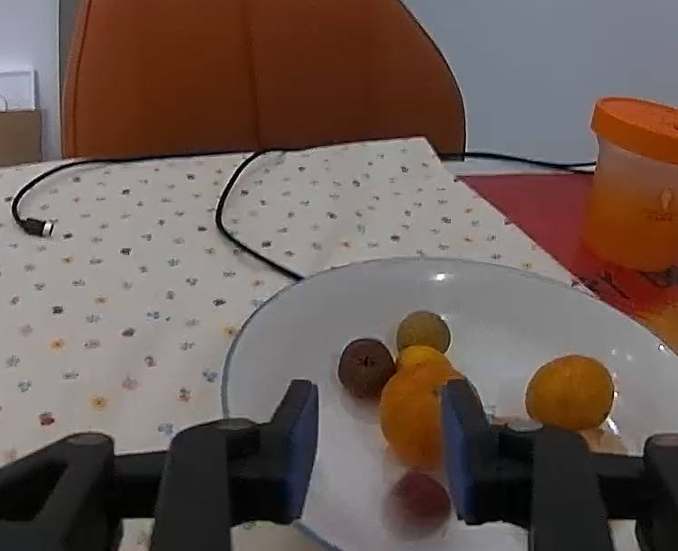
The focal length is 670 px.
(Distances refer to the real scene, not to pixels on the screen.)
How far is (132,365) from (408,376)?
0.134 meters

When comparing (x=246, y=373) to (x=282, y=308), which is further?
(x=282, y=308)

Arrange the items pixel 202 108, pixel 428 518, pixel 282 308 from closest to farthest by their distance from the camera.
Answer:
pixel 428 518, pixel 282 308, pixel 202 108

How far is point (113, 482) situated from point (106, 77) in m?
0.530

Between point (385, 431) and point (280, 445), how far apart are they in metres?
0.158

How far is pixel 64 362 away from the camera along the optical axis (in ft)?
0.997

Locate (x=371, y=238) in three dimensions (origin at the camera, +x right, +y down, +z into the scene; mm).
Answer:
(22, -25, 447)

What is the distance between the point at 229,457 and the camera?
0.102 metres

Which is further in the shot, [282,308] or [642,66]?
[642,66]

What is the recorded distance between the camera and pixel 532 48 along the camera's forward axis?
122.4 cm

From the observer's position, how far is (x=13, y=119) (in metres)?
1.473

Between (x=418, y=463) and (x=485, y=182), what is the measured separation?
0.357 metres

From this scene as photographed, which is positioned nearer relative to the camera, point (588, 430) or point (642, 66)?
point (588, 430)

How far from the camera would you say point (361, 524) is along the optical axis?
0.766ft

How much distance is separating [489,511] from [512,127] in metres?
1.321

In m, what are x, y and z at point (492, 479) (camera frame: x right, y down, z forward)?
(0.024, 0.032, 0.100)

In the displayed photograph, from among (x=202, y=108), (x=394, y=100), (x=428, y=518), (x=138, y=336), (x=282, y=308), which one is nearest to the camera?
(x=428, y=518)

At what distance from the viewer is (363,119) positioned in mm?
756

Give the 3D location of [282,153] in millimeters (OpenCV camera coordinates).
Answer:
(-48, -103, 562)

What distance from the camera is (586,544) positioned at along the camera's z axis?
0.226 ft

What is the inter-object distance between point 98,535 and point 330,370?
0.727 feet

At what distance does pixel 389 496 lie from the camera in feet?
0.822

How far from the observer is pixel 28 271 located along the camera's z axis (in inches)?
14.42
